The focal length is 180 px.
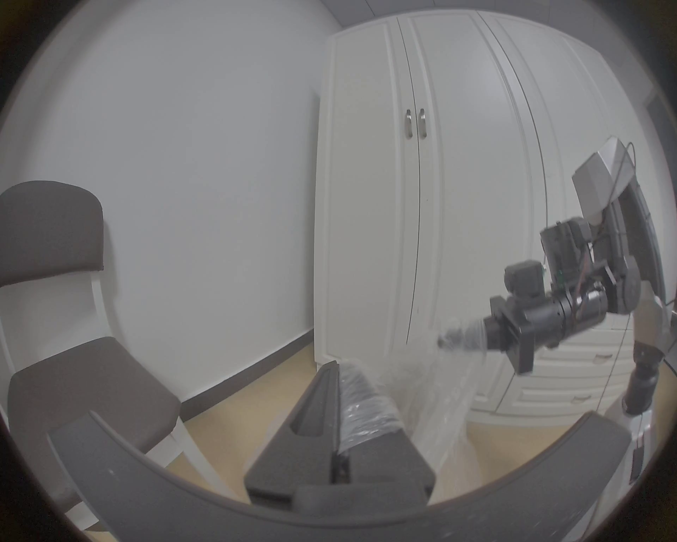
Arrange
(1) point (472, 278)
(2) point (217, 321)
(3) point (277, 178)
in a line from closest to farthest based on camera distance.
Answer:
(1) point (472, 278) → (2) point (217, 321) → (3) point (277, 178)

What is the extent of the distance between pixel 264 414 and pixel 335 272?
62.8 centimetres

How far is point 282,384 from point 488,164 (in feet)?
3.786

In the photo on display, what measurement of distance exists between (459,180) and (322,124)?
55.5 centimetres

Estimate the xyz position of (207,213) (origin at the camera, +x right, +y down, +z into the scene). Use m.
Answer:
(-0.446, -0.196, 0.517)

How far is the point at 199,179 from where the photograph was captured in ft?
1.531

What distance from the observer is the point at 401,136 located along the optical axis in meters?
0.500

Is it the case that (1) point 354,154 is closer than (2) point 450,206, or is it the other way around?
(2) point 450,206

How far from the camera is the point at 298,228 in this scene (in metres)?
0.924

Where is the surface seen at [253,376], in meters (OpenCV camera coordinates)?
(-0.400, 0.492, 0.734)

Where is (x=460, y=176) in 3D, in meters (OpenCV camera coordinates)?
(0.360, -0.282, 0.439)

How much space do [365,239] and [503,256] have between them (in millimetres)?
440

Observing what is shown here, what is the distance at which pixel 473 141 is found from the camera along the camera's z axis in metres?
0.397

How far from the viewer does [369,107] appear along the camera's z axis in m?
0.529

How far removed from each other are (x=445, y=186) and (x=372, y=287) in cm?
40.4

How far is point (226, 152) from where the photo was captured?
0.526m

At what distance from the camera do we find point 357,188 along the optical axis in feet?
1.979

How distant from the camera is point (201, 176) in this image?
1.541ft

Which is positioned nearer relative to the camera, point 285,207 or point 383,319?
point 383,319

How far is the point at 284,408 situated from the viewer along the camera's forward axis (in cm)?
60.8

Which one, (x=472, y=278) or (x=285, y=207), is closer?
(x=472, y=278)

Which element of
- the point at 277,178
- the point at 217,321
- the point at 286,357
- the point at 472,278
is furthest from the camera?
the point at 286,357

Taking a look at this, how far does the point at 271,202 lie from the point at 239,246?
24.9cm
